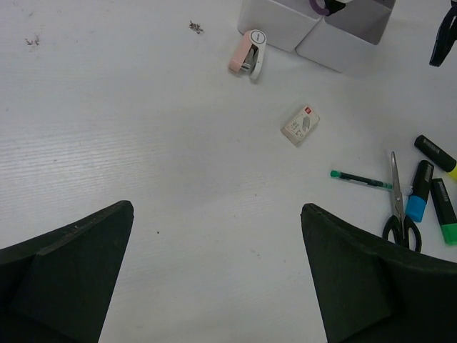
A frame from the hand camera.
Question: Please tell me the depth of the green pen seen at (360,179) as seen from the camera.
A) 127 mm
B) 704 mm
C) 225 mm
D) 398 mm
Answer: D

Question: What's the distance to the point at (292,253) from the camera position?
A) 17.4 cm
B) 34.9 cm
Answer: B

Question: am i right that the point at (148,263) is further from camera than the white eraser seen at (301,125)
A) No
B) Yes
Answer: A

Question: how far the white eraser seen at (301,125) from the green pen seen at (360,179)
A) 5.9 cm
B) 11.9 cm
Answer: B

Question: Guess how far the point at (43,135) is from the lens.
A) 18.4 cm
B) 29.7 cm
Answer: B

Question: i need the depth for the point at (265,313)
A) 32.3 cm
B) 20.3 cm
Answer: A

